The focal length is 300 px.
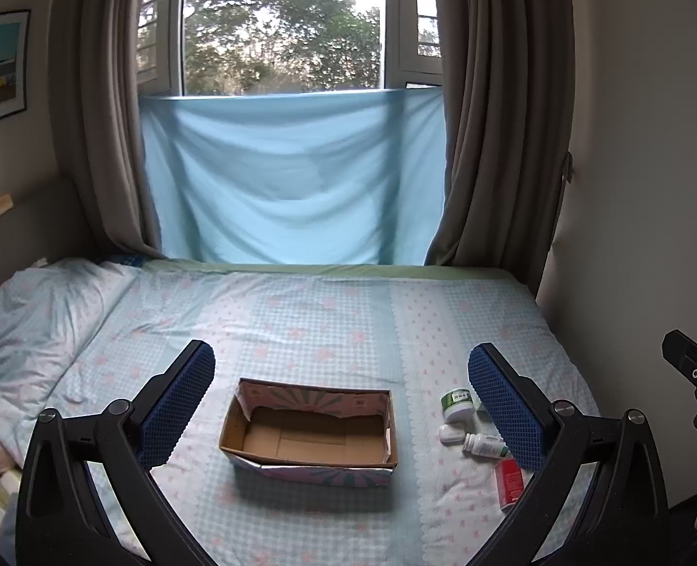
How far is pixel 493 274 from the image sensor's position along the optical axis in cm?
105.8

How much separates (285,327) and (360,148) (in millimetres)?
708

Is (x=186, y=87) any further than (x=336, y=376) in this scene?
Yes

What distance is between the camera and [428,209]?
120.5 centimetres

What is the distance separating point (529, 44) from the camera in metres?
0.62

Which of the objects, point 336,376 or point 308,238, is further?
point 308,238

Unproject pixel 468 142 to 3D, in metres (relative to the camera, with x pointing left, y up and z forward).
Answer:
(-0.385, 0.437, 0.823)

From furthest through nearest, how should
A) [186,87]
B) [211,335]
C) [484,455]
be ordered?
1. [186,87]
2. [211,335]
3. [484,455]

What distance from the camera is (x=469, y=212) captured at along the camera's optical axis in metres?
0.97

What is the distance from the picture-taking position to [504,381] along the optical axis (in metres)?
0.09

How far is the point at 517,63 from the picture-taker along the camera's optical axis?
2.134 feet

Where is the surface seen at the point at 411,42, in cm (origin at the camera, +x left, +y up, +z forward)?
(-24.1, 87.5, 82.6)

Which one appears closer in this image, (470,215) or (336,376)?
(336,376)

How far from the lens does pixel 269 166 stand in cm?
109.7

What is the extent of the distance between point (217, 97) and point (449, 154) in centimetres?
91.0

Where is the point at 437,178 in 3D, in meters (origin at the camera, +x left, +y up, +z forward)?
(-0.361, 0.416, 1.126)

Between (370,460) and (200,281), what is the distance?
82.5 centimetres

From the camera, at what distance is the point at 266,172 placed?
110.9cm

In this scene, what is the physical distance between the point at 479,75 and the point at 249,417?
1.10 meters

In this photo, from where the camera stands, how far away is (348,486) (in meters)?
0.49

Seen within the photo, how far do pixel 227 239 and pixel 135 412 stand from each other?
1340mm

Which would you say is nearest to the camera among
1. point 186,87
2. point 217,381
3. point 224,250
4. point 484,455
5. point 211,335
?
point 484,455

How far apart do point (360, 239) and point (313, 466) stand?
99.0 centimetres
